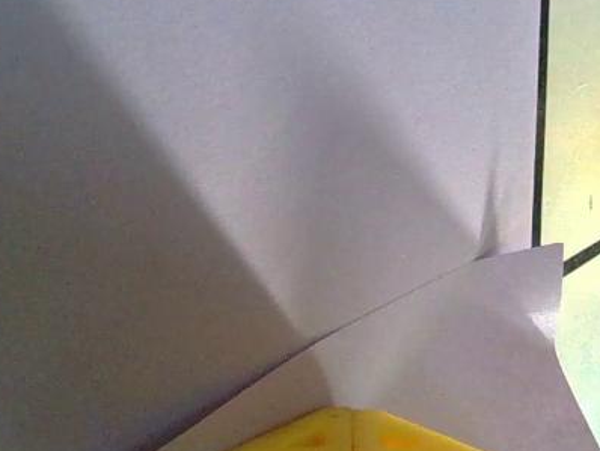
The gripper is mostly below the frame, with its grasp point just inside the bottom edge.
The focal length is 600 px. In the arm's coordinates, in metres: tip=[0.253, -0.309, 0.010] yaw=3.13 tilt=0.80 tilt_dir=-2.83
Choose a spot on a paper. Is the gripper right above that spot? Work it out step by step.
Paper: at (457, 358)
Going straight down, the gripper lands at: (337, 434)
Offset right in the picture ~ 0.026 m
Offset up in the picture ~ 0.005 m
Picture right, in the arm's axes = (cos(yaw), sin(yaw)) = (cos(3.13), sin(3.13)) = (-1.000, 0.012)
Picture up, in the arm's axes = (-sin(yaw), cos(yaw)) = (-0.012, -1.000)
Move = offset right * picture right + offset up * picture up = 0.026 * (-1.000, 0.012) + 0.005 * (-0.012, -1.000) = (-0.026, -0.005) m
New position = tip + move = (0.253, -0.309) + (-0.026, -0.005) = (0.227, -0.314) m
Length of the move = sqrt((-0.026)**2 + (-0.005)**2) = 0.026 m
Lined up (within 0.02 m)? 0.026 >= 0.02, so no
